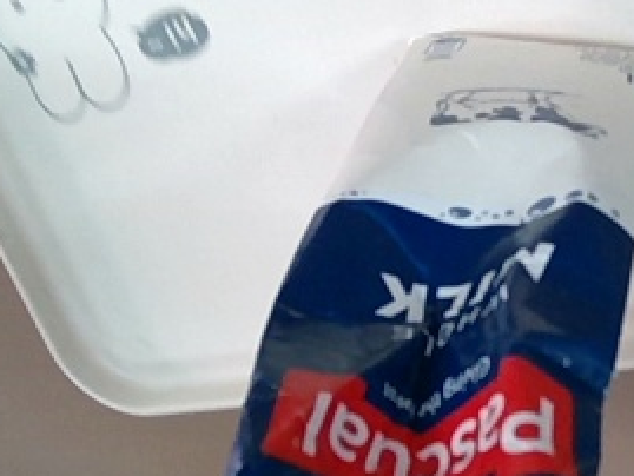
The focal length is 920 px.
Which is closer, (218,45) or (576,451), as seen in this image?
(576,451)

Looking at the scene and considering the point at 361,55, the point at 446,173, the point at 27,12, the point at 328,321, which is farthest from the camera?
the point at 27,12

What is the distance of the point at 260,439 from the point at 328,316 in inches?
1.03

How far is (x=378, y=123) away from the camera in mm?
200

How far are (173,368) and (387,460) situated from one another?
0.921 feet

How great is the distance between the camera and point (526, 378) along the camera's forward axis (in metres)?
0.117

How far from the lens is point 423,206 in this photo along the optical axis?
0.531 ft

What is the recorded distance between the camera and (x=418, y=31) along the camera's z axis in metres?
0.285

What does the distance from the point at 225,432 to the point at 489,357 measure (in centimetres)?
29.0

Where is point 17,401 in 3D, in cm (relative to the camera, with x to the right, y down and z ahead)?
(-13.2, 7.4, 44.2)

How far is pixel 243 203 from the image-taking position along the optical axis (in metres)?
0.342

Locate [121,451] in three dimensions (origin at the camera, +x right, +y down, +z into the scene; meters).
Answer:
(-0.085, 0.095, 0.430)

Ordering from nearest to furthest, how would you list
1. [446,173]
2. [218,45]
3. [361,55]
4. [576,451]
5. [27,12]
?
[576,451] < [446,173] < [361,55] < [218,45] < [27,12]

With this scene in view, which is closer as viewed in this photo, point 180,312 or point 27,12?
point 27,12

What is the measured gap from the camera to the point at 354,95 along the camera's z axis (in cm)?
30.4

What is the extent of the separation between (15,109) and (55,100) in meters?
0.019

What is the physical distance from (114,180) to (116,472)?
15.1 cm

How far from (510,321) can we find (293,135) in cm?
20.3

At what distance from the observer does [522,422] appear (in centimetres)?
11.2

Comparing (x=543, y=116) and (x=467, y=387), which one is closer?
(x=467, y=387)

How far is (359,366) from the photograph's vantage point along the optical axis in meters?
0.131

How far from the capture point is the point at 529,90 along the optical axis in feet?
0.693

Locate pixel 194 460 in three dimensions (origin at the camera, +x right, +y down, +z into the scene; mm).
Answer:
(-52, 97, 415)
